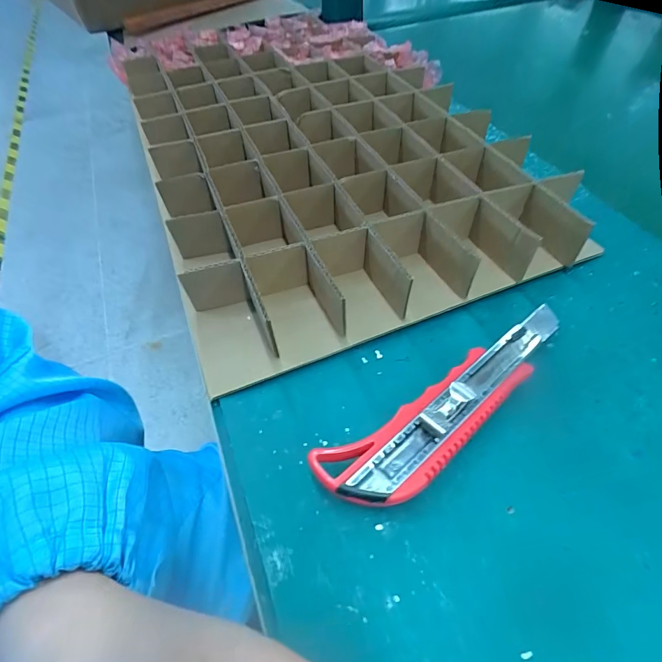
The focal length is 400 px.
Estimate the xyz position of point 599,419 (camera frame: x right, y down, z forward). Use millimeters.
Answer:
(153, 50, 229)

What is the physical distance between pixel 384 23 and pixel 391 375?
0.803m

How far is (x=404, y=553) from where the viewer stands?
0.194m

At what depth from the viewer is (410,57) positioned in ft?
1.571

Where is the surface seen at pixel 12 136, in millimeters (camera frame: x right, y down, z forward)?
(-1529, -935, 1932)

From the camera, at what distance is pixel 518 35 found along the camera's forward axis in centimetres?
87.0

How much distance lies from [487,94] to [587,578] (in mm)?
1089

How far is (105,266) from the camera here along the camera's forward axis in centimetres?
138.5

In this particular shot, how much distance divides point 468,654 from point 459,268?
20.7cm

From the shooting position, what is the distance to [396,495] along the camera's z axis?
0.192 meters

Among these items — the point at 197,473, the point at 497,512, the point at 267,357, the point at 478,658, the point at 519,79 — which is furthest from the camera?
the point at 519,79

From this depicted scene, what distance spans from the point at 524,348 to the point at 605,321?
0.236 feet

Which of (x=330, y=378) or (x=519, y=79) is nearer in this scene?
(x=330, y=378)

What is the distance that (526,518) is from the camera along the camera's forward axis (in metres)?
0.201

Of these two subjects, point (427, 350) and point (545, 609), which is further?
point (427, 350)

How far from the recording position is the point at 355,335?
10.40 inches

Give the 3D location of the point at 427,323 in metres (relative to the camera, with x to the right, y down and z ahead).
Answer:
(0.066, -0.005, 0.278)

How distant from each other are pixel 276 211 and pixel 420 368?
15.7 centimetres

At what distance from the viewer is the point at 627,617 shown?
17.5 centimetres

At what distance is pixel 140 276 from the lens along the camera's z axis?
1352mm

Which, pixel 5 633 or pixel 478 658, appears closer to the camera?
pixel 5 633

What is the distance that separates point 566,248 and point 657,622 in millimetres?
219

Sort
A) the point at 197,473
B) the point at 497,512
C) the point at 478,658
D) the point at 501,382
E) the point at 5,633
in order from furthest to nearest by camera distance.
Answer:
the point at 197,473, the point at 501,382, the point at 497,512, the point at 478,658, the point at 5,633
